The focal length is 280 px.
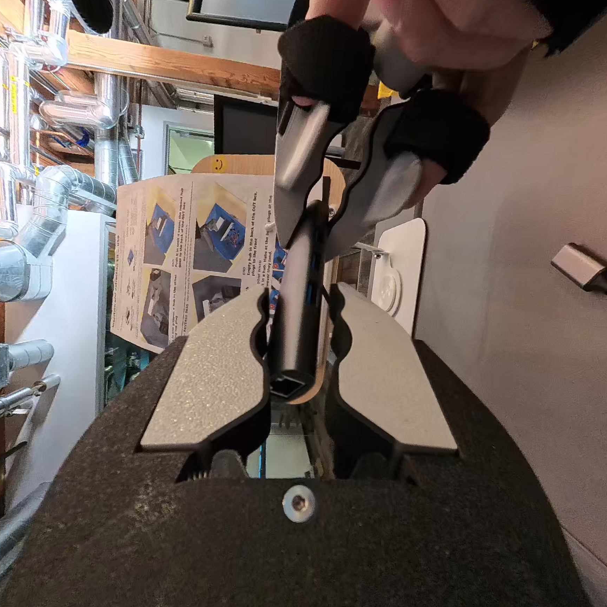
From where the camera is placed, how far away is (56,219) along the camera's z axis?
2271 mm

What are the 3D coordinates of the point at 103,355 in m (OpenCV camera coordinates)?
(-1.875, 0.496, 2.637)

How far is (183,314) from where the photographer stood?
432 mm

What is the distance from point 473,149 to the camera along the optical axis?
4.26 inches

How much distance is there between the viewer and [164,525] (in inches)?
1.80

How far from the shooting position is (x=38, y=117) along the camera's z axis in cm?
269.9

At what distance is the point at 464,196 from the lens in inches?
12.55

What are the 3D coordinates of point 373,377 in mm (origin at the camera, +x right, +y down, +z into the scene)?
(20, 21, 79)

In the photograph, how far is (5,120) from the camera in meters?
2.20

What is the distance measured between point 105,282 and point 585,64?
10.269 feet

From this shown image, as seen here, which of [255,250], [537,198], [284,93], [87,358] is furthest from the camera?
[87,358]

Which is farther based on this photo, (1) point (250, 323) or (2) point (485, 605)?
(1) point (250, 323)

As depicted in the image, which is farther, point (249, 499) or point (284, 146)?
point (284, 146)

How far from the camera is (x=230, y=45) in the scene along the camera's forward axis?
13.841ft

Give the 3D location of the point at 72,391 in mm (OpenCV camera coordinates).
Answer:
(-2107, 807, 2560)

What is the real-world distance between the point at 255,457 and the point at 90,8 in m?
5.04

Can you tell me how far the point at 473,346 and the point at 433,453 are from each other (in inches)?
10.44

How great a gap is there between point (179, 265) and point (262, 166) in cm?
19.0

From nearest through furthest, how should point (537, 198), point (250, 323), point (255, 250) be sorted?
point (250, 323) → point (537, 198) → point (255, 250)

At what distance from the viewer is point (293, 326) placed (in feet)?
0.33

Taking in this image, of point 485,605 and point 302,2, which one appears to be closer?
point 485,605

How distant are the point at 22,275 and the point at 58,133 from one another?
4.846 ft

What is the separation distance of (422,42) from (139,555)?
12.9cm
